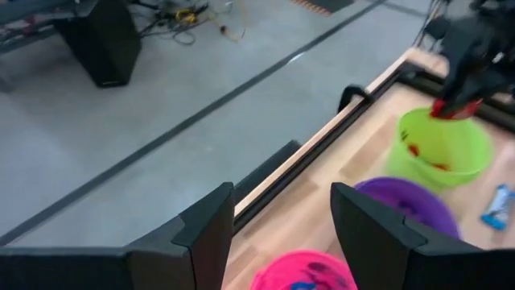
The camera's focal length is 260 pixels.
Because of the purple bucket at (396, 192), which side of the frame is the safe lane, right or left?
A: right
B: left
Answer: B
Which side of the purple bucket at (396, 192) do I nudge, right or left, so it ends up closer to the middle of the image?
A: left
B: right
Answer: B
